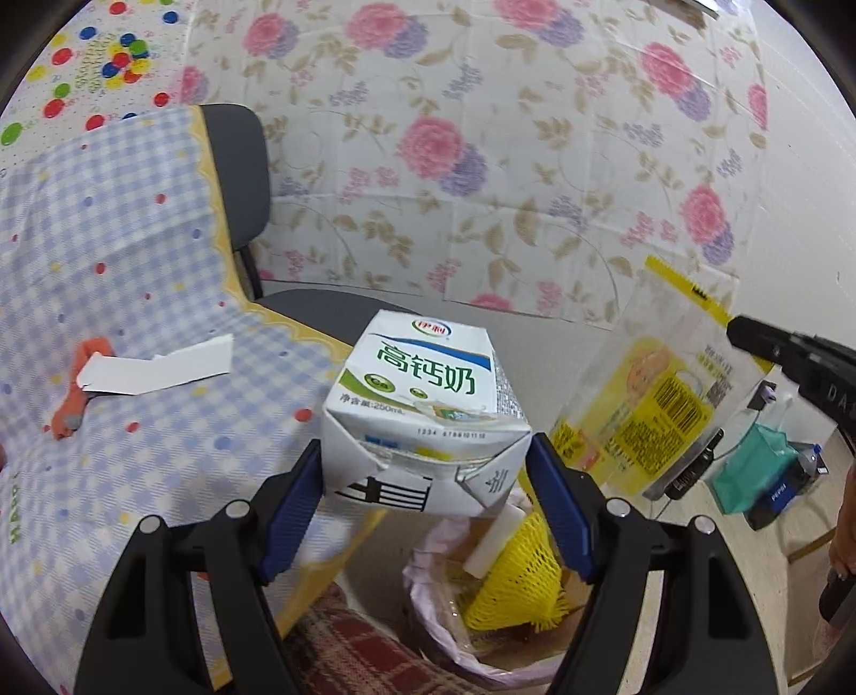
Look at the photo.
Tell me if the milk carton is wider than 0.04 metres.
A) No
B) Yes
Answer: B
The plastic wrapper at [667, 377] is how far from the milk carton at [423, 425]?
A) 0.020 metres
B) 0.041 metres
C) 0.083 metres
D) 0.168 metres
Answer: D
